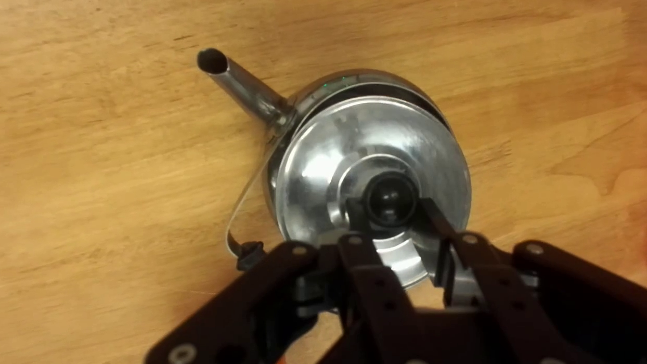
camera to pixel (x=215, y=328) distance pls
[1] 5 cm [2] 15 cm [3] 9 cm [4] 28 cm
3
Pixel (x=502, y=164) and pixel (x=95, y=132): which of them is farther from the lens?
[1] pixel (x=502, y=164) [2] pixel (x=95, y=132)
1
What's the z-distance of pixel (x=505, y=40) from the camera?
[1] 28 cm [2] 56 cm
1
